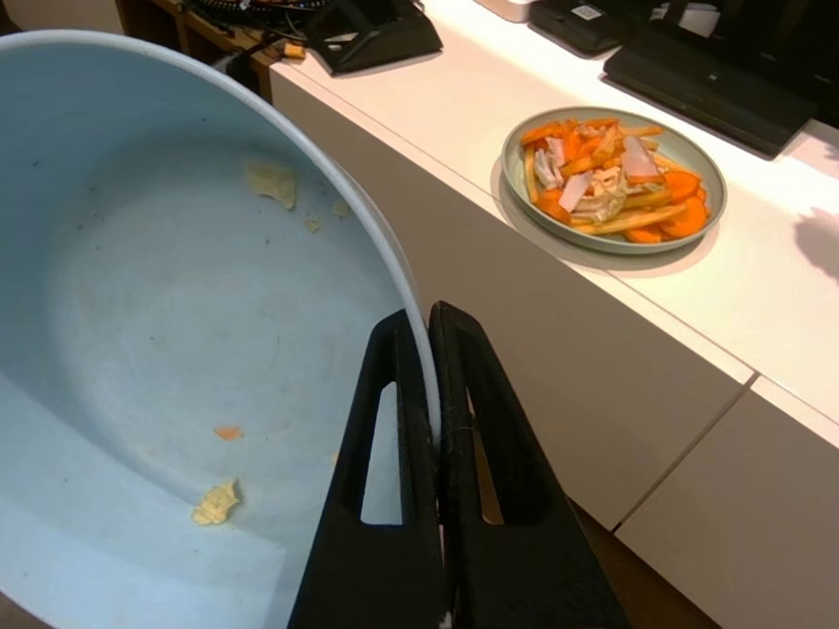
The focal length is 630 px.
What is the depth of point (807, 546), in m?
0.50
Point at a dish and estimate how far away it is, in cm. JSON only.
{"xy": [616, 182], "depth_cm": 52.1}
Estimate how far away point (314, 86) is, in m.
0.68
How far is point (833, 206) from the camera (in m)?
0.58
